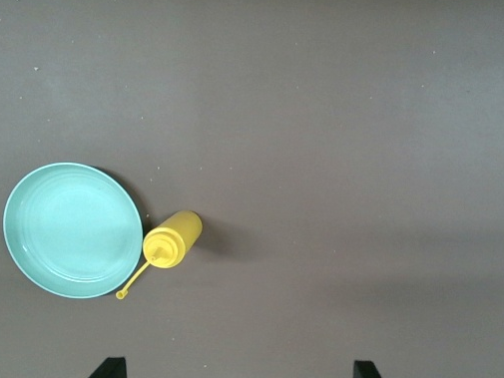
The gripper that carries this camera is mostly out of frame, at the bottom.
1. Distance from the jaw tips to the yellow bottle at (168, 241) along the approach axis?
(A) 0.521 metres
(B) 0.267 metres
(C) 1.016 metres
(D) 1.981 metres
B
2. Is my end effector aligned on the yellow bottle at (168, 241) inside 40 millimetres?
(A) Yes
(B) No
B
